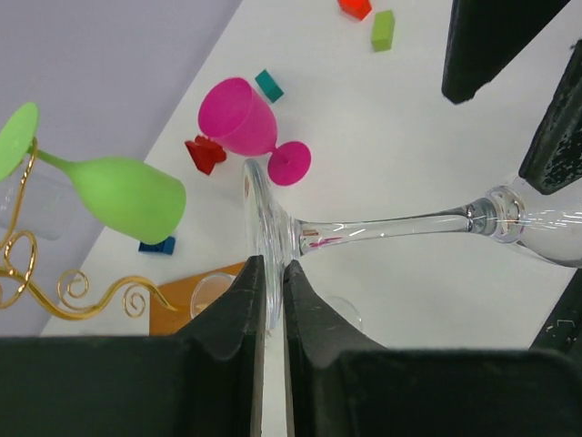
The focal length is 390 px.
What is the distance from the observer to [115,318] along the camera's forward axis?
0.68 metres

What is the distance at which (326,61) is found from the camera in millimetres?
640

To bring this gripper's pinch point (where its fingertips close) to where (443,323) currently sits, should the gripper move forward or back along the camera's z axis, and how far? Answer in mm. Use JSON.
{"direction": "forward", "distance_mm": 293}

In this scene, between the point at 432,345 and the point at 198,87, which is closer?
the point at 432,345

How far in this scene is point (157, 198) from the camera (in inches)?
15.67

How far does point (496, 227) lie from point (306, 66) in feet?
1.82

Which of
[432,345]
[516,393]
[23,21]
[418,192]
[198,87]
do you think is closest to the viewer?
[516,393]

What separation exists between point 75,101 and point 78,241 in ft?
0.91

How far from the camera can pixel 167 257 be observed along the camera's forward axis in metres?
0.67

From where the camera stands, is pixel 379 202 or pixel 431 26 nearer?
pixel 379 202

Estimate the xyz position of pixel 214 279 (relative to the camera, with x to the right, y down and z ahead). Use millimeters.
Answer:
(-60, 48, 304)

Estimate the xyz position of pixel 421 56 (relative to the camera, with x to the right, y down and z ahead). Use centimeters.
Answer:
(18.3, -22.7, 56.0)

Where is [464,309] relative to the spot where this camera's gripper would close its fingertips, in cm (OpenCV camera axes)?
(19.6, 8.0, 28.8)

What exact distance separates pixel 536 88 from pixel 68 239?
0.80 metres

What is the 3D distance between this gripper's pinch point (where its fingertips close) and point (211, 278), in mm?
167

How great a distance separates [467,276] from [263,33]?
55.9 cm

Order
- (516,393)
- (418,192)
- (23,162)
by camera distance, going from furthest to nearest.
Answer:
(418,192)
(23,162)
(516,393)

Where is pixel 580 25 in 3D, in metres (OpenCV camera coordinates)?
(0.341, -0.227, 0.475)

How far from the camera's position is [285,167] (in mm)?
603

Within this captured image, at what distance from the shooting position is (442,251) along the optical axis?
46.6cm

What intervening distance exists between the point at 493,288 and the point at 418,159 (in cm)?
18.0

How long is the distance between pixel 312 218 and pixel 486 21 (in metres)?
0.42

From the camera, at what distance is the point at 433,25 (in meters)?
0.57

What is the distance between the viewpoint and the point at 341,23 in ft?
2.13

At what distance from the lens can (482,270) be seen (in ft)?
1.45

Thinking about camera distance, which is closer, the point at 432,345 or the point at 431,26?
the point at 432,345

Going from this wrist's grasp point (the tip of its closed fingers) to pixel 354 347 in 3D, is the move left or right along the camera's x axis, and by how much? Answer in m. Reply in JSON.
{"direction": "right", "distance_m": 0.018}
